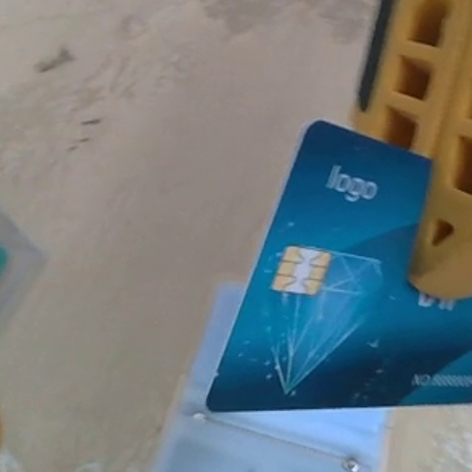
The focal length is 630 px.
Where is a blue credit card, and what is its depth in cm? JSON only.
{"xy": [334, 331], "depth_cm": 12.0}
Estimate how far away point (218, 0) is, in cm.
51.7
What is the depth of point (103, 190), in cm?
38.9
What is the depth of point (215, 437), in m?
0.289
